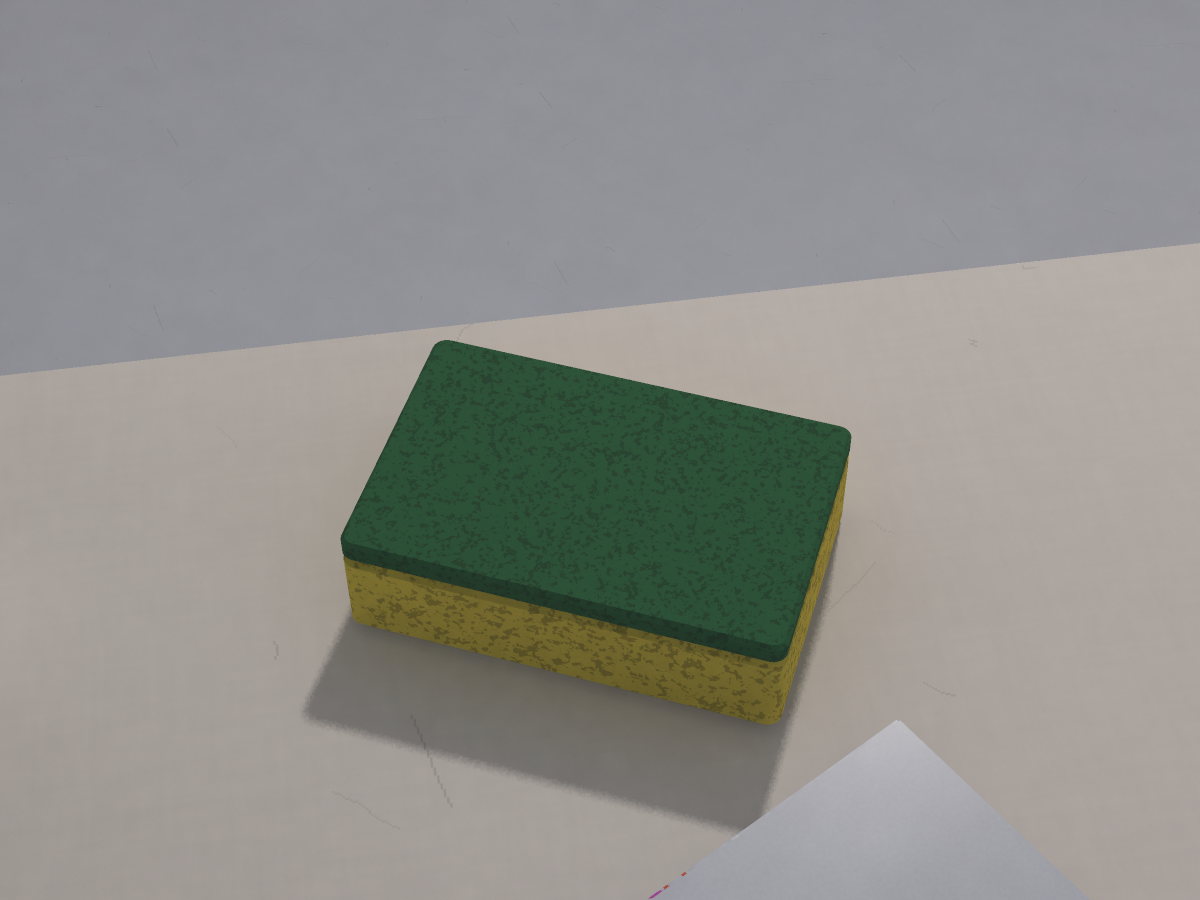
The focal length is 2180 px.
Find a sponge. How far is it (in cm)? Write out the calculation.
Location: (600, 529)
Edges: (373, 469), (821, 580)
Size in pixels = sqrt((821 - 373)^2 + (580 - 469)^2) = 462 px
Real size ≈ 10.7 cm
Depth = focal length * real size / size in pixels = 2180 * 10.7 / 462 = 50.5 cm
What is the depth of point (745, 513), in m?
0.499
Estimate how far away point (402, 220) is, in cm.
158.2
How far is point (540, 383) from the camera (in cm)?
52.5
